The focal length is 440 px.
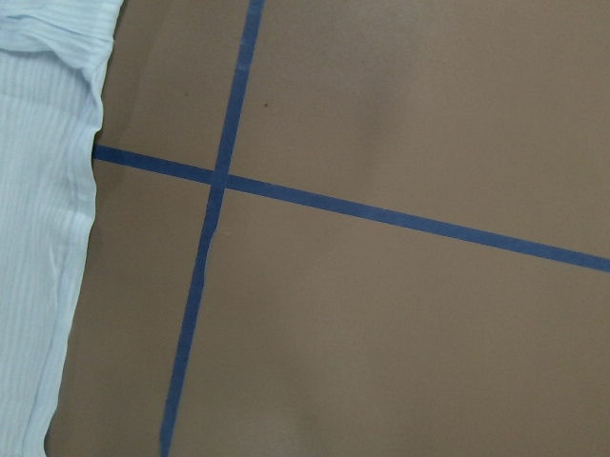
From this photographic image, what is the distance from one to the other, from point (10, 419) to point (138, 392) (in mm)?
93

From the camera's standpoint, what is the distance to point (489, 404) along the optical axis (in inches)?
13.27

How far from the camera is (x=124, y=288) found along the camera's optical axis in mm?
311

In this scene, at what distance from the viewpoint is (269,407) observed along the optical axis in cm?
32.6

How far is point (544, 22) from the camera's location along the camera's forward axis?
0.310 metres

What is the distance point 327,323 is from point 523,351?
0.152m

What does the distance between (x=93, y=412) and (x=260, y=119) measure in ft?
0.798

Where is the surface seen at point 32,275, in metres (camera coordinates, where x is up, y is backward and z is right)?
(-0.034, -0.304, -0.189)

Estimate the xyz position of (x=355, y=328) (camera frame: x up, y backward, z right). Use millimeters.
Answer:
(-75, -324, 37)

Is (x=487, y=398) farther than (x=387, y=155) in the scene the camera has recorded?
Yes

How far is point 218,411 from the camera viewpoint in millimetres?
324

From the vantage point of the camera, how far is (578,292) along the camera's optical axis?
1.088 ft

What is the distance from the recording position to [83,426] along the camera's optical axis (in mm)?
320

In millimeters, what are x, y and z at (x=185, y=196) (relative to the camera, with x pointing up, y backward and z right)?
(21, -307, -84)

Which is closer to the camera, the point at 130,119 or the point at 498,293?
the point at 130,119

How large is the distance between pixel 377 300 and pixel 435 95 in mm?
152

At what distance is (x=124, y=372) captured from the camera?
31.7 cm

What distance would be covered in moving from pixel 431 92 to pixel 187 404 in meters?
0.284

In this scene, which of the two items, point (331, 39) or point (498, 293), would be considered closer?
point (331, 39)

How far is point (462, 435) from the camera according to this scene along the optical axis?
13.32 inches

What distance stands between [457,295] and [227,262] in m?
0.171
